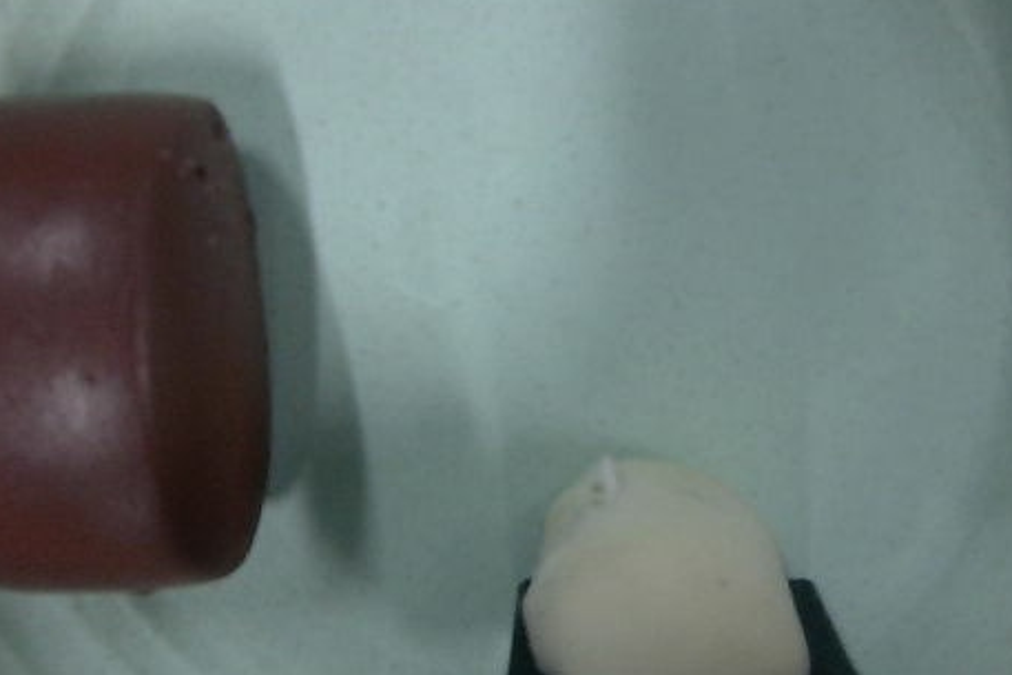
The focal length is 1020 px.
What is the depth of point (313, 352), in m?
0.15
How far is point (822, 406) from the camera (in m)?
0.15
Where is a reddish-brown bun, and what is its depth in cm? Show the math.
Position in the image: (74, 344)
Opposite edges: (71, 100), (71, 589)
Size in the image = 589 − 100 = 489 px
Physical size ≈ 5.7 cm
Distance = focal length × physical size / size in the image = 1020 × 5.7 / 489 = 11.9 cm
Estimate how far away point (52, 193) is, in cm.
11.0
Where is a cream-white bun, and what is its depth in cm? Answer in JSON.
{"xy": [658, 618], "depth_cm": 11.9}
